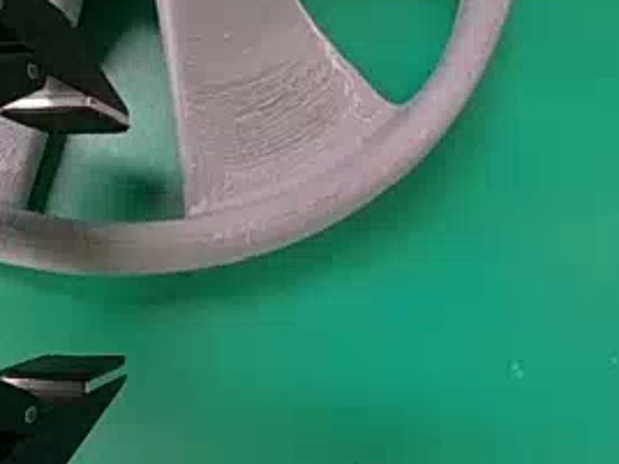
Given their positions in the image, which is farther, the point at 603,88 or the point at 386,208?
the point at 603,88

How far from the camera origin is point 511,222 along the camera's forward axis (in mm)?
247

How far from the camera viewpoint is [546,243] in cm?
24.9

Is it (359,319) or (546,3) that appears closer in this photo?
(359,319)

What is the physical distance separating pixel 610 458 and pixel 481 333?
9.8cm

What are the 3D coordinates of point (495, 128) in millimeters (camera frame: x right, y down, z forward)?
(95, -53, 250)

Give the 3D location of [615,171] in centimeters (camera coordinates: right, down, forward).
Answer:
(16.5, -3.3, 25.9)

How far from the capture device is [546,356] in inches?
9.55

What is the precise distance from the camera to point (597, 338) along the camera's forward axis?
0.248 meters

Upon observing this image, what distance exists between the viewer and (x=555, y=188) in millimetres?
251

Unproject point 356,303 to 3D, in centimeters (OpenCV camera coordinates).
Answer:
(2.2, 3.4, 23.3)

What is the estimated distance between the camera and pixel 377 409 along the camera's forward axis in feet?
0.752

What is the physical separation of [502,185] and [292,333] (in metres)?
0.128

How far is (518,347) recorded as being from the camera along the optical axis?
9.52 inches

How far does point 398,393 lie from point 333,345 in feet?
0.128

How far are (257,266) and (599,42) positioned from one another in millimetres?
221

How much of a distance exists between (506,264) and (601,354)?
0.233 feet

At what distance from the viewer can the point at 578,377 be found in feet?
0.802

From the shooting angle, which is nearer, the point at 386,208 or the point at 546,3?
the point at 386,208

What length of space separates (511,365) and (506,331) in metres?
0.017

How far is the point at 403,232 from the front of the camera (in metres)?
0.240
